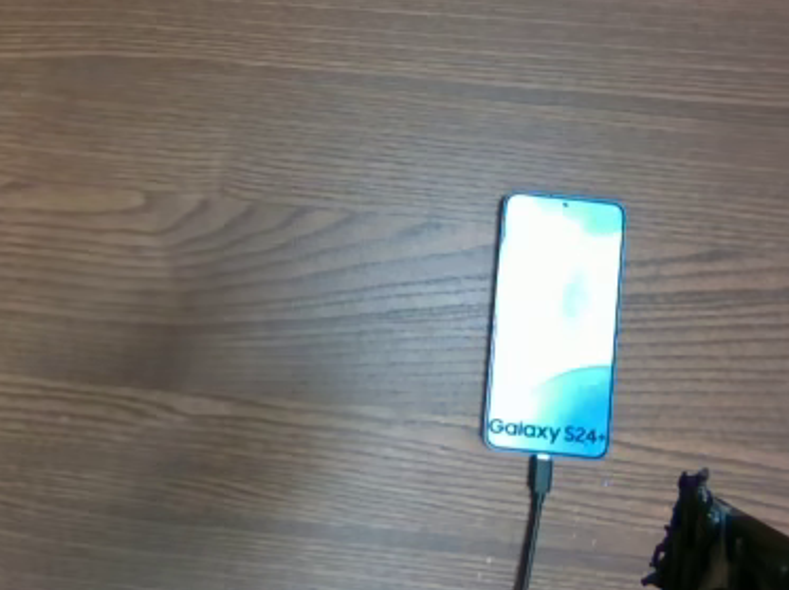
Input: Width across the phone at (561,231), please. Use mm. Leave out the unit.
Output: 74
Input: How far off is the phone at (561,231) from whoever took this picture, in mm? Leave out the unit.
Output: 421
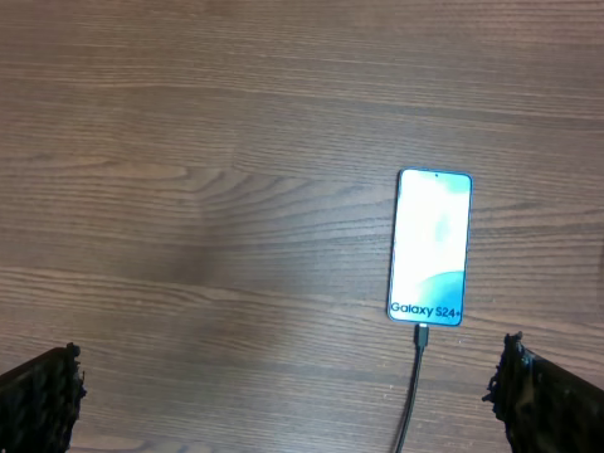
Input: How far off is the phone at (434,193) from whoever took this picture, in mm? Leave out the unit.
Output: 422
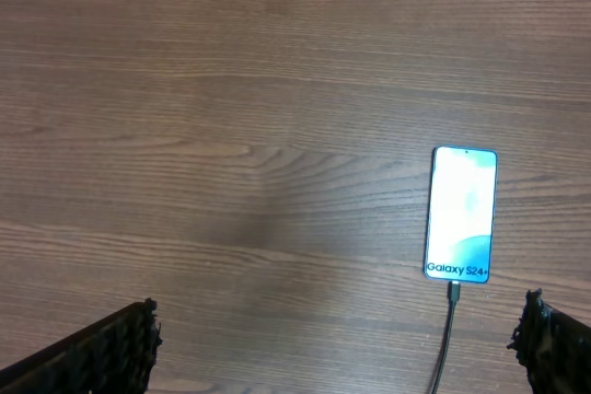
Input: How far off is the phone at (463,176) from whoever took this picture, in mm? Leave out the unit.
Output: 421
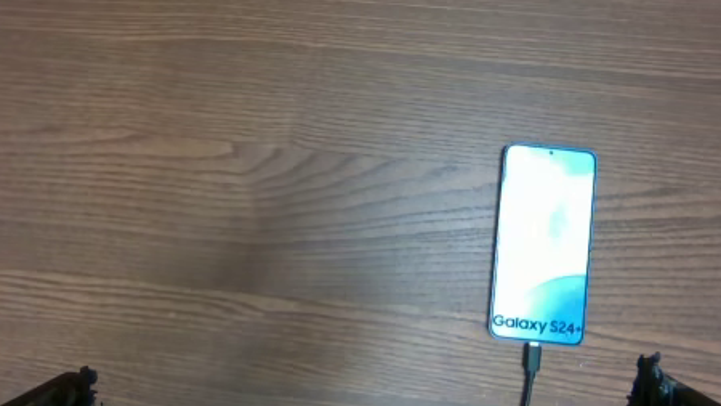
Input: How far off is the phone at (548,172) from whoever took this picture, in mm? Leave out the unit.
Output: 422
